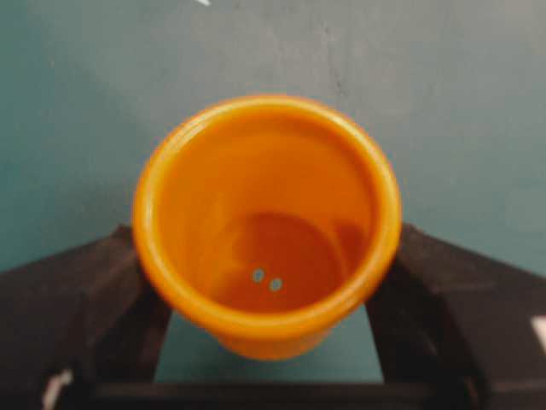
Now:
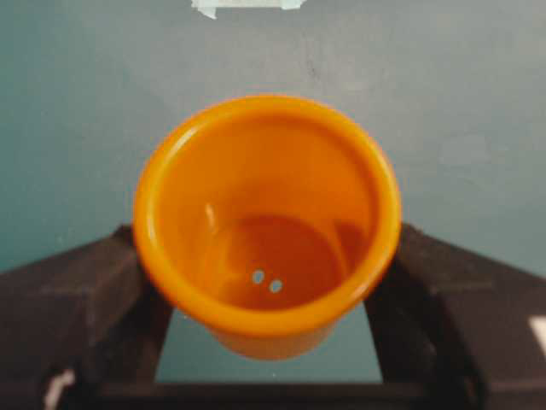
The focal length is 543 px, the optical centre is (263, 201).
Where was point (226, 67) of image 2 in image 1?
[223, 77]
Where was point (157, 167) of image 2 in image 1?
moved
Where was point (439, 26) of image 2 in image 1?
[511, 17]
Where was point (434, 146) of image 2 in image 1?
[506, 206]
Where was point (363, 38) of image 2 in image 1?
[409, 33]
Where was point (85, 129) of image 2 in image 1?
[34, 169]
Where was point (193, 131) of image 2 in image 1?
moved
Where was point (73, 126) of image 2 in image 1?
[18, 164]
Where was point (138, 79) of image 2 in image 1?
[105, 93]
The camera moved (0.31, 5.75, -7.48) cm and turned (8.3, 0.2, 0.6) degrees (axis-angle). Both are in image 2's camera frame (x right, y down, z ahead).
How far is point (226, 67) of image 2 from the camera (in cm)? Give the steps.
Same point in image 1: (223, 77)
Lens distortion: small
Without the rotation = (223, 77) rotated by (-8.3, -0.2, -0.6) degrees = (221, 158)
Parallax in y = 158 - 67 = 91 px
Pixels from centre = 158 - 201 = -43 px
Depth = (focal length · move down - pixels from centre · move ahead) / parallax = (543 · 5.75 - (-43) · (-7.48)) / 91 = (3122.25 - 321.64) / 91 = 2800.61 / 91 = 30.8 cm
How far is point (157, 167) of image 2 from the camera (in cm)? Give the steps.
Same point in image 1: it moved, so can't triangulate
Depth by eye ≈ 11.7 cm
